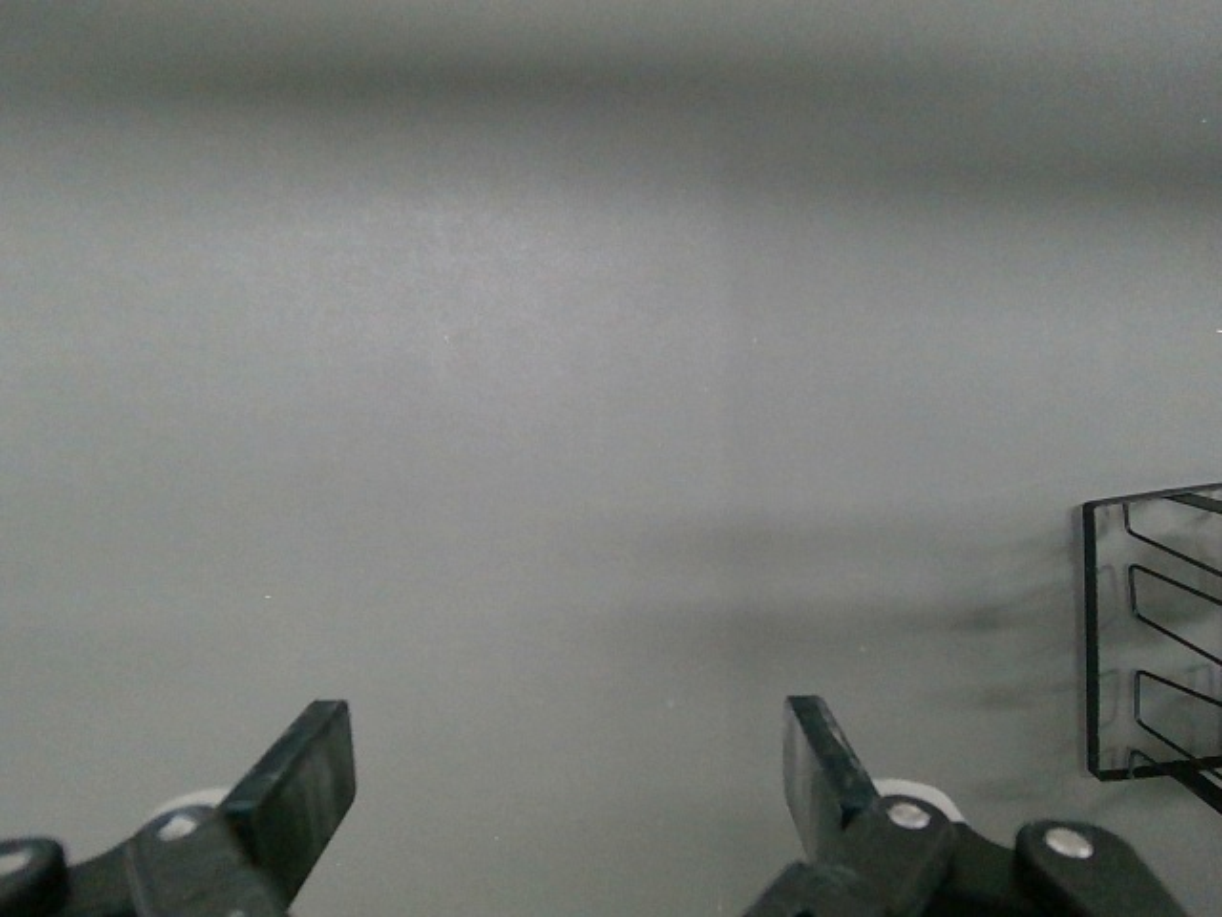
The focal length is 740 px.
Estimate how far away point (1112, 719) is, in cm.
59.0
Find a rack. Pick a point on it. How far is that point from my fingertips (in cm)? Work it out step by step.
Where the fingertips would meet: pixel (570, 746), depth ≈ 16.4 cm
Rack: pixel (1152, 568), depth ≈ 57.4 cm
Forward = object depth - fingertip depth = 57.4 - 16.4 = 41.0 cm
Right of the fingertips ≈ 42.9 cm
Down from the fingertips ≈ 1.7 cm
Distance = sqrt(forward^2 + right^2 + down^2) = sqrt(41.0^2 + 42.9^2 + 1.7^2) = 59.4 cm
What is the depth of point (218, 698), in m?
0.591
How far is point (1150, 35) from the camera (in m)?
0.524
